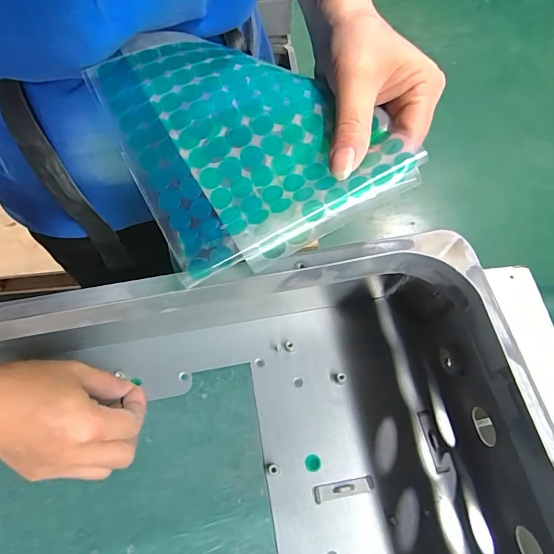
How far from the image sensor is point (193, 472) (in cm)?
29.5

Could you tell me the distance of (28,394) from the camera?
0.775ft

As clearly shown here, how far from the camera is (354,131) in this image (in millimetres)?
203

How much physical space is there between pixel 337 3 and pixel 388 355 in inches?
9.89

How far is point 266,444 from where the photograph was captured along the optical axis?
11.87 inches

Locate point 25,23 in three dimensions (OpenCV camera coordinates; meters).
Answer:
(-0.126, -0.128, 0.199)

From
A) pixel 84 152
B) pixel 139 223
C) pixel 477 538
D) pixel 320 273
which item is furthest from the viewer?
pixel 139 223

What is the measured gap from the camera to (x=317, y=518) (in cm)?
28.0

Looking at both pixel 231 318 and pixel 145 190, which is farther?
pixel 231 318

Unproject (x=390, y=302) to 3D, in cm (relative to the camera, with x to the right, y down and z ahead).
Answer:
(10.0, 2.2, 34.9)

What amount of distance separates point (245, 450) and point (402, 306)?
17.7 cm

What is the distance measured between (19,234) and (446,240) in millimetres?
1193

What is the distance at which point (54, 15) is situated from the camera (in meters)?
0.199

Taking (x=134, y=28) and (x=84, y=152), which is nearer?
(x=134, y=28)

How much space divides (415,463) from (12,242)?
1.192 meters

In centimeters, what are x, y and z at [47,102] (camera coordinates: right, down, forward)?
(-17.9, -13.6, 30.7)

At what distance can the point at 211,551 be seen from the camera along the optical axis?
0.274 meters

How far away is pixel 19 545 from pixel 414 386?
310 millimetres

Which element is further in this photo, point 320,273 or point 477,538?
point 477,538

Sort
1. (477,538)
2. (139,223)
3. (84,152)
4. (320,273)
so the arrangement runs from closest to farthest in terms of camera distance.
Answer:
(320,273)
(477,538)
(84,152)
(139,223)

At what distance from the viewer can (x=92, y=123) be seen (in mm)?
324

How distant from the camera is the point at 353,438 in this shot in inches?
11.88

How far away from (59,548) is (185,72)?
328mm
